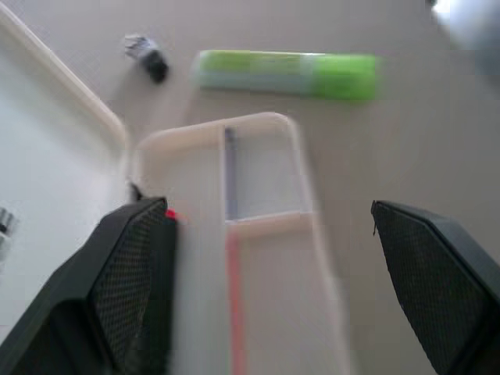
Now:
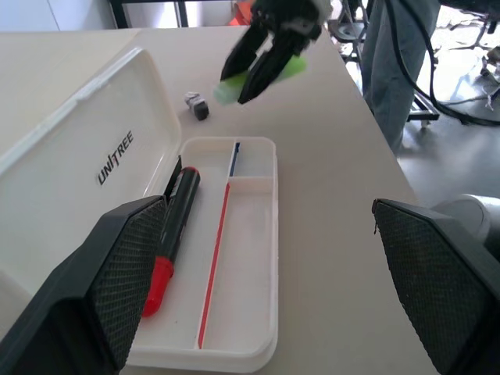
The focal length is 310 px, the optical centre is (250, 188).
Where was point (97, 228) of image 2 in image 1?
on the gripper
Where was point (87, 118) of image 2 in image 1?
out of view
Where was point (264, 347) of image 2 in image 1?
out of view
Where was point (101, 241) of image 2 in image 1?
on the gripper
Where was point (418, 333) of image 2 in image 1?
on the gripper
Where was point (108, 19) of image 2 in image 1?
out of view
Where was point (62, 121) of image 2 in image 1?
out of view
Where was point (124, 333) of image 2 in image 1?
on the gripper
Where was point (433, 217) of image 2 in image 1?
on the gripper
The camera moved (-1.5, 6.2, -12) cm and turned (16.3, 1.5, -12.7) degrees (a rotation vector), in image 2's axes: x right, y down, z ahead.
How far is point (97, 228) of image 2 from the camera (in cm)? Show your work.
Same point in image 1: it moves with the camera, so can't triangulate
Depth ≈ 7.0 cm
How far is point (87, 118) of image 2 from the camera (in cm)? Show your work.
Same point in image 1: out of view, so can't triangulate
Depth ≈ 15.7 cm
